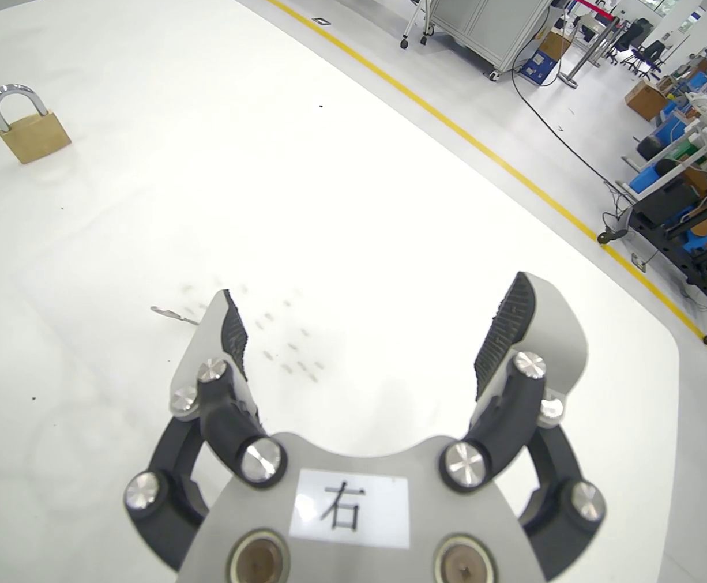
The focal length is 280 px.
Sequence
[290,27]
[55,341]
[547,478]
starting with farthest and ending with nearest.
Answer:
[290,27] → [55,341] → [547,478]

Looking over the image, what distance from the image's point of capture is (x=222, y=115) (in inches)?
11.22

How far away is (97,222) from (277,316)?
0.165 m

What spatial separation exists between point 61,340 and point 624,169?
137.98 inches

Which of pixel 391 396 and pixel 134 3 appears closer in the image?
pixel 391 396

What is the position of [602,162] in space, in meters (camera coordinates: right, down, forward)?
(2.109, -1.079, 2.197)

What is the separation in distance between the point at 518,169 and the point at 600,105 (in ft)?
7.765

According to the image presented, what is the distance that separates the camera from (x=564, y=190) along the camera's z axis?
1832 millimetres

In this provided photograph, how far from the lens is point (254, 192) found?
0.255m

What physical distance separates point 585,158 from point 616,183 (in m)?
0.315

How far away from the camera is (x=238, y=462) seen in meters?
0.064

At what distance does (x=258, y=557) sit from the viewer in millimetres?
48

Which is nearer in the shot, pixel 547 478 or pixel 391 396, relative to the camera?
pixel 547 478

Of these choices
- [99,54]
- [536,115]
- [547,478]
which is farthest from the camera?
[536,115]

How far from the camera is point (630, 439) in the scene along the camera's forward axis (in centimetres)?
25.9

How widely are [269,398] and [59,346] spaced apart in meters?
0.144

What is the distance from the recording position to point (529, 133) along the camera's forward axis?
2062 mm

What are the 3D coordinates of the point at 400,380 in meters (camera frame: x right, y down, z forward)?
(0.037, 0.069, 0.221)

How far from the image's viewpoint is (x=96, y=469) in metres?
0.152

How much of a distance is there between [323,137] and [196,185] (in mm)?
153

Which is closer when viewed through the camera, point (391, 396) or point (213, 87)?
point (391, 396)

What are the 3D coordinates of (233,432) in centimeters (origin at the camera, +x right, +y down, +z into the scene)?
(-3.0, 3.5, 6.9)

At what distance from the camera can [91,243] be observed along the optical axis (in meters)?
0.199
